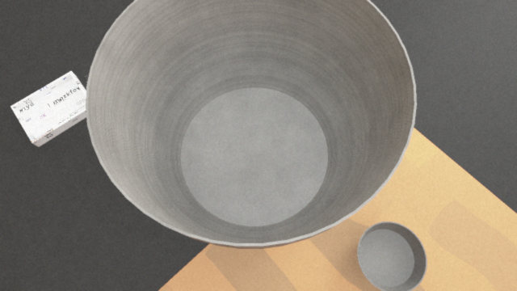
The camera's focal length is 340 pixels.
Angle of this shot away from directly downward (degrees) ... 21
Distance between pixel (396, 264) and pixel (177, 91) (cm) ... 25.8
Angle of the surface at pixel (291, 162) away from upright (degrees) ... 90
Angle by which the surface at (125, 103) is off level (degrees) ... 84
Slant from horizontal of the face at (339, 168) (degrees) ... 70
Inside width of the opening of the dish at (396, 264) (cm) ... 5.7
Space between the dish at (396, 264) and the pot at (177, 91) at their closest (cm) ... 4.3
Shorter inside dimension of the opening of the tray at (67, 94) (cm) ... 4.8
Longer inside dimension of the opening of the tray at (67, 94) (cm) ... 6.5
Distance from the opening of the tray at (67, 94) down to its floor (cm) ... 0.8
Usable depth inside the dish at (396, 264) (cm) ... 1.4
